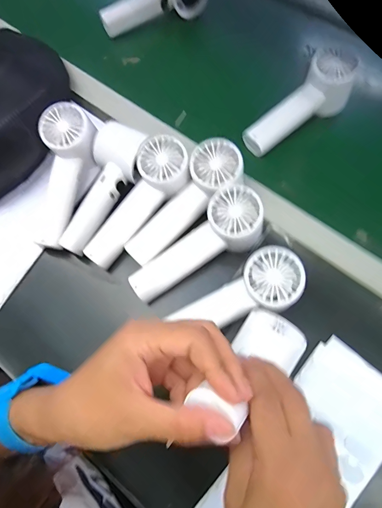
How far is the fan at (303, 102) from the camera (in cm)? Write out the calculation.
Edge pixels: (351, 53), (257, 156)
Real span ~ 16.9 cm
Span in pixels = sqrt((351 - 257)**2 + (156 - 53)**2) = 139 px
Focal length ~ 330 px
Depth = focal length * real span / span in pixels = 330 * 16.9 / 139 = 40.1 cm
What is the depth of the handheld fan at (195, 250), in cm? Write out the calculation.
Edge pixels: (146, 303), (257, 194)
Real span ~ 16.6 cm
Span in pixels = sqrt((257 - 146)**2 + (303 - 194)**2) = 156 px
Depth = focal length * real span / span in pixels = 330 * 16.6 / 156 = 35.1 cm
